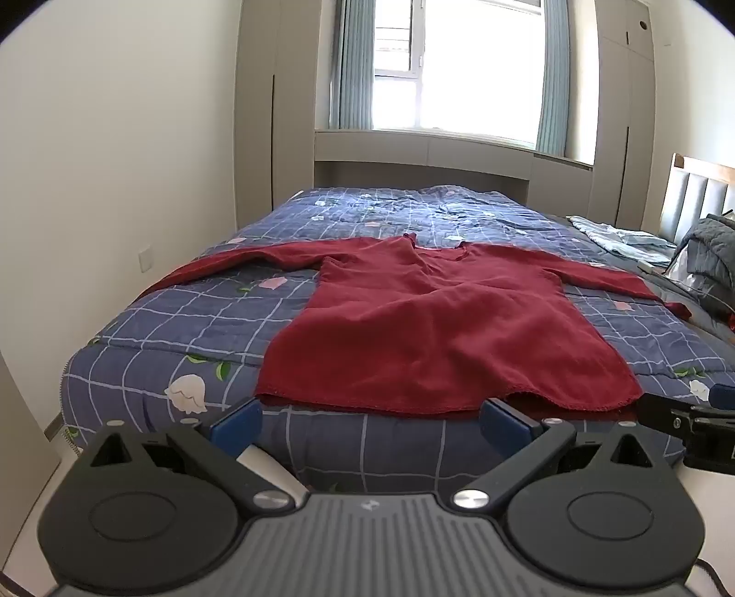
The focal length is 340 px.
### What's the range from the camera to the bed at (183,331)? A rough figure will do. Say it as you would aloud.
Thirty-six centimetres.

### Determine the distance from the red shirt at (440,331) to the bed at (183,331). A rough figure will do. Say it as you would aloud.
Thirty centimetres.

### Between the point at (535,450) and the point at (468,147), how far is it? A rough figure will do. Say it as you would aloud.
Two hundred twelve centimetres.

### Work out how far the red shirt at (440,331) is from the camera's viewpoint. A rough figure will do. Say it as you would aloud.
Thirty-five centimetres.

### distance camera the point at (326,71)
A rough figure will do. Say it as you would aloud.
One hundred eighty-six centimetres.

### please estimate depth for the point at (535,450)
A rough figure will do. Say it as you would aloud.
Eight centimetres.

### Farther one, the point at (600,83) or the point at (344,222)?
The point at (600,83).

